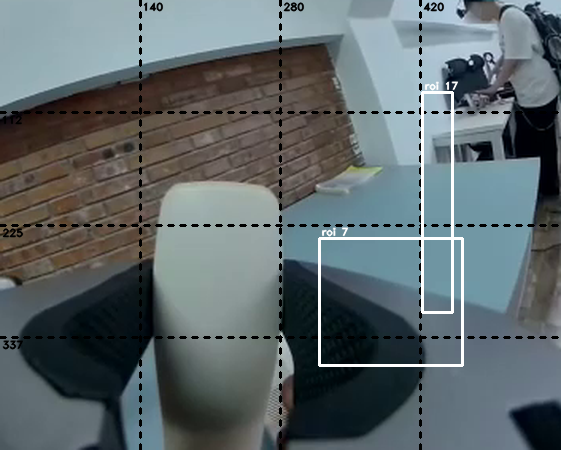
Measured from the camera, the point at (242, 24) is 65.8 centimetres away.
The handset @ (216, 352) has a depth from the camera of 9.4 centimetres.
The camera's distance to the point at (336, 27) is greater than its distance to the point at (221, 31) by 26.0 centimetres.
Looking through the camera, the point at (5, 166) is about 45.3 centimetres away.
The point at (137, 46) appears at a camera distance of 49.7 centimetres.
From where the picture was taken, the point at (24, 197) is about 51.6 centimetres away.
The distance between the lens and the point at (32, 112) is 45.8 centimetres.
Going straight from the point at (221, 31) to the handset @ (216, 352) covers 89.8 centimetres.
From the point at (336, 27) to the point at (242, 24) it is 50.6 centimetres.
